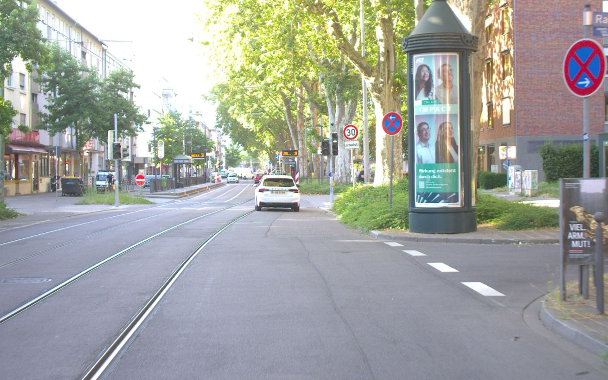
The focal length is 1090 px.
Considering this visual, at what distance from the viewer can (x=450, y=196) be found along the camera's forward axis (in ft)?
78.5

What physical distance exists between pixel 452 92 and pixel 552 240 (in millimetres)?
4123

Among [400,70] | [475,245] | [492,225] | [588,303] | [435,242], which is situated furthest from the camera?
[400,70]

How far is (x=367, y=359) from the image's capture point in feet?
28.0

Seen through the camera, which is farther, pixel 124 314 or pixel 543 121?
pixel 543 121

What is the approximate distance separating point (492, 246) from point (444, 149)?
3.39 m

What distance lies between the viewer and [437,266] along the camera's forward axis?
16519 mm

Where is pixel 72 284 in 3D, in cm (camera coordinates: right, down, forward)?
(-314, 135, 1488)

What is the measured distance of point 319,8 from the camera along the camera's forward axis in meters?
43.2

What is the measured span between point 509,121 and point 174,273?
5954 cm

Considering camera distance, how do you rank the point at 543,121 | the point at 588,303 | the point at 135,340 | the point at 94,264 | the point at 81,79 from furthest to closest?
the point at 81,79 → the point at 543,121 → the point at 94,264 → the point at 588,303 → the point at 135,340

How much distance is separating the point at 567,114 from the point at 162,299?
5968cm

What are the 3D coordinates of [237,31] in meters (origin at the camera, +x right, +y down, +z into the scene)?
(-2.46, -5.90, 41.60)

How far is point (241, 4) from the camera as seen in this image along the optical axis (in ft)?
140

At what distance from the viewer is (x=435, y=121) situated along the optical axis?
2405 centimetres

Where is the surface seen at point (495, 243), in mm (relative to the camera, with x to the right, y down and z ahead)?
(3979, 1159, 22301)

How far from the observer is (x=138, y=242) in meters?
23.2

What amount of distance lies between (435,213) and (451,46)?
368 cm

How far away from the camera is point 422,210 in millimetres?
24182

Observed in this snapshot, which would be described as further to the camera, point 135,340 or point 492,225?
point 492,225

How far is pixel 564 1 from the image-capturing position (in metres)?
69.2

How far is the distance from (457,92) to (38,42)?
21037 millimetres

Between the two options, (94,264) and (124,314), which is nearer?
(124,314)
